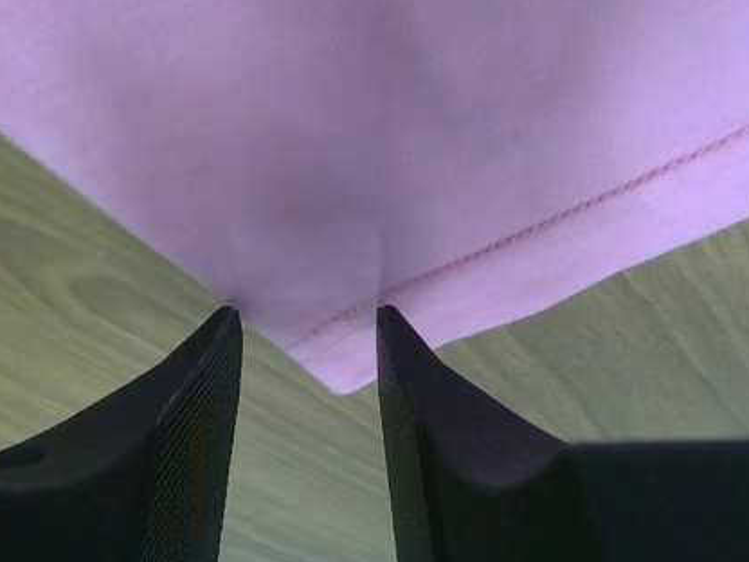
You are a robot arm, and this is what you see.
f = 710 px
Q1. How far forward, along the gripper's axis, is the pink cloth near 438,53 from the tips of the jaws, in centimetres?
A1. That'd be 1.0 cm.

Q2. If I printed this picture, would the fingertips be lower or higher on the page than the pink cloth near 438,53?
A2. In the picture, the fingertips appear lower than the pink cloth near 438,53.

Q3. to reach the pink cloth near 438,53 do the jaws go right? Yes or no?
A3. Yes

